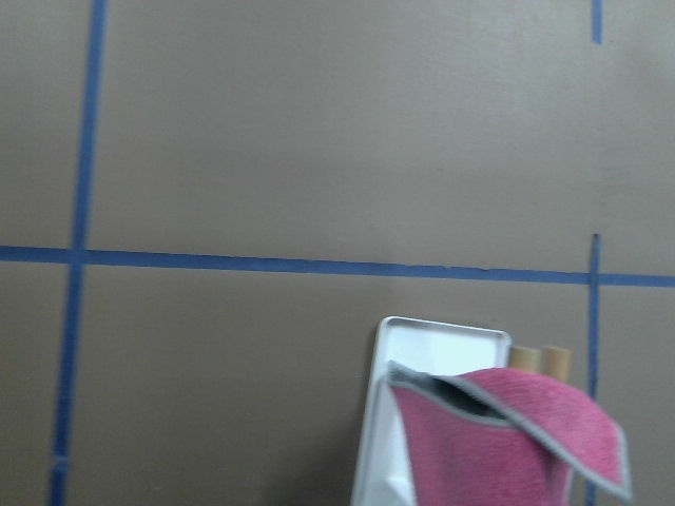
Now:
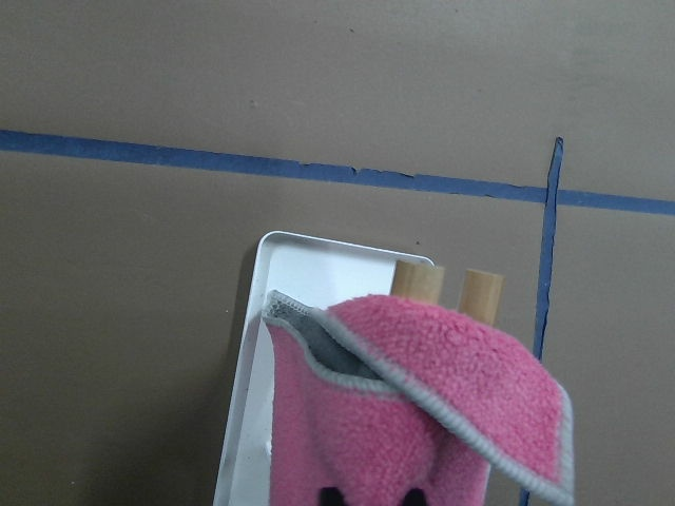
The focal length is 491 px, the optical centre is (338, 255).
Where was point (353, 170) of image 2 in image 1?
[445, 268]
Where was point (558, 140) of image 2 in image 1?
[595, 236]
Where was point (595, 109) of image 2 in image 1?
[622, 210]
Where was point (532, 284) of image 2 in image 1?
[583, 348]
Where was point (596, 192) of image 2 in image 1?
[628, 274]
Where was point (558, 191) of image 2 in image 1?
[598, 275]
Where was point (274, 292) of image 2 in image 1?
[391, 362]
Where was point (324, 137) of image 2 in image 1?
[423, 246]
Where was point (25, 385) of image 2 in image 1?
[222, 434]
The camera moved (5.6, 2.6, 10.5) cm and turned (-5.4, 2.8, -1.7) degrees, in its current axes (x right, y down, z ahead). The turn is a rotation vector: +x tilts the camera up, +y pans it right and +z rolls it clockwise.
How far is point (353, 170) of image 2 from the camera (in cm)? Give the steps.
Same point in image 1: (445, 268)
Lens distortion: small
Without the rotation = (445, 268) rotated by (5.4, -2.8, 1.7) degrees = (421, 225)
Disparity in x = 421 - 353 = 68 px
Pixels from centre = 421 - 338 = 83 px
Depth = (focal length * move right - pixels from centre * move ahead) / disparity = (491 * 5.6 - 83 * 10.5) / 68 = (2749.6 - 871.5) / 68 = 1878.1 / 68 = 27.6 cm
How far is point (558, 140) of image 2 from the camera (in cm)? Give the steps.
Same point in image 1: (595, 236)
Lens distortion: small
Without the rotation = (595, 236) rotated by (5.4, -2.8, 1.7) degrees = (568, 198)
Disparity in y = 198 - 140 = 58 px
Pixels from centre = 198 - 255 = -57 px
Depth = (focal length * move down - pixels from centre * move ahead) / disparity = (491 * 2.6 - (-57) * 10.5) / 58 = (1276.6 - (-598.5)) / 58 = 1875.1 / 58 = 32.3 cm
